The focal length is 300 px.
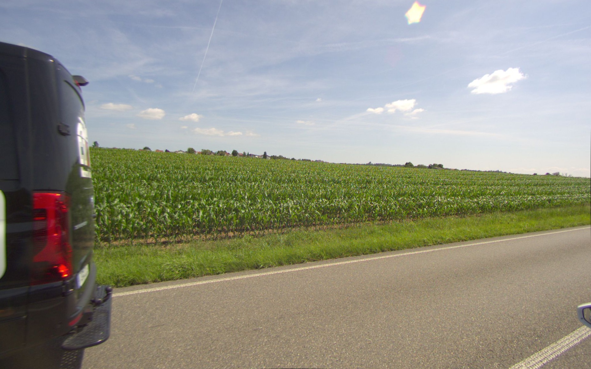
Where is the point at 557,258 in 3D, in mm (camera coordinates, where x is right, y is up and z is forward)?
(5686, -1499, 6626)

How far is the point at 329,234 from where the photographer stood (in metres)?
9.56

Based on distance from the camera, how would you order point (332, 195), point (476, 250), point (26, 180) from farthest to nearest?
1. point (332, 195)
2. point (476, 250)
3. point (26, 180)

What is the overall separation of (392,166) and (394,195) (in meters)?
37.5

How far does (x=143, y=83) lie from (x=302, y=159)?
151ft

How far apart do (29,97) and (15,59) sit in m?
0.25

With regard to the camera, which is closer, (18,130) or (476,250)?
(18,130)

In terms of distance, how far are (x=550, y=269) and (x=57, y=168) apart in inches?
298

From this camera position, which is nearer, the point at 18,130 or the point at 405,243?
the point at 18,130

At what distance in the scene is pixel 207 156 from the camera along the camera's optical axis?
2.54 m

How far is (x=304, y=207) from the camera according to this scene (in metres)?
11.0

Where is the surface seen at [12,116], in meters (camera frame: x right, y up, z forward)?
(-1.72, 0.41, 1.82)

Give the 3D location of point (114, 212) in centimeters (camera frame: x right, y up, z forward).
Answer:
(-125, -17, 207)

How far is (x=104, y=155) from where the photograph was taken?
6.92ft

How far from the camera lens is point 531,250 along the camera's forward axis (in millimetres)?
7353

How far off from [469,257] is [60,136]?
721 centimetres

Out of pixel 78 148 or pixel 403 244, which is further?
pixel 403 244

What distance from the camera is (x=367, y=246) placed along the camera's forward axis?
23.7 ft

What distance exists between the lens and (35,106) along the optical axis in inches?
76.3

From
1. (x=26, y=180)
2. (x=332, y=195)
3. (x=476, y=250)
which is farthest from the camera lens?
(x=332, y=195)

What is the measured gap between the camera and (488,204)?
55.7 feet

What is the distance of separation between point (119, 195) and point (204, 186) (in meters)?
0.58

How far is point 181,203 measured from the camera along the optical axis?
2339mm
